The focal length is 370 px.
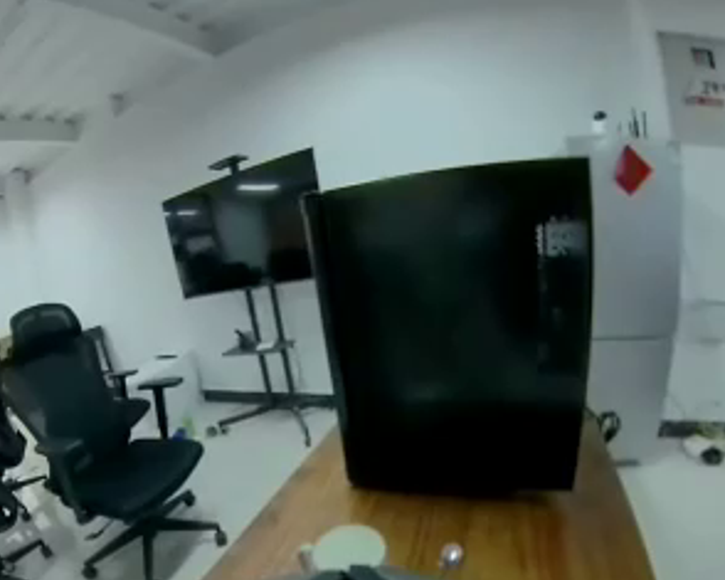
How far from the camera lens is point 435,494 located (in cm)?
53.4

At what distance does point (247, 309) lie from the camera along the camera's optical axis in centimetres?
258.5

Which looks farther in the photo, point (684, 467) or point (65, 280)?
point (65, 280)

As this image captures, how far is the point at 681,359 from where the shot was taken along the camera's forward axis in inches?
64.19

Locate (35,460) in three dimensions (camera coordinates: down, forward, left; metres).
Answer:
(1.161, 2.079, 2.573)

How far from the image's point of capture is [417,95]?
2.068m

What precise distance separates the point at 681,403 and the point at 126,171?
4230 mm

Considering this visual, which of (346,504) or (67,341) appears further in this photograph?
(67,341)

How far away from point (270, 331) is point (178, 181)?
136.0 centimetres

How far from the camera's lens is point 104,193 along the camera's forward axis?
3.000 meters

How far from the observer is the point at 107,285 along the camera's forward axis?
313.2 centimetres

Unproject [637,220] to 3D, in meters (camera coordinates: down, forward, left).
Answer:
(-0.341, 1.399, -1.129)

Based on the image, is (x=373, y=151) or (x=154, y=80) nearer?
(x=373, y=151)

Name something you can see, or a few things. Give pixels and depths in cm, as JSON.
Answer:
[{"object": "mug", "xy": [346, 546], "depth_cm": 33.6}]

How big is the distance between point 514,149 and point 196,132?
211.6 cm

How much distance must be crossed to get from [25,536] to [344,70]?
3.222 m

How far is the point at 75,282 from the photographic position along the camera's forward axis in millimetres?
3309

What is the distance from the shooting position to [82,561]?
1126 millimetres
